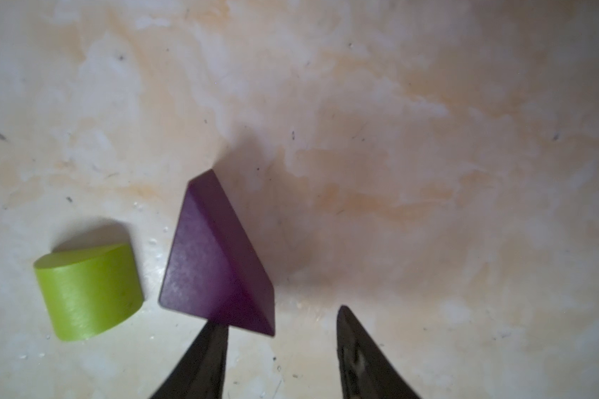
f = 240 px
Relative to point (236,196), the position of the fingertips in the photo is lower.
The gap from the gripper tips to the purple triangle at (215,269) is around 0.036 meters.
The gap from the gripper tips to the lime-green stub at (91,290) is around 0.074 meters.
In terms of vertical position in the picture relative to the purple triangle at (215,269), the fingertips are further down.
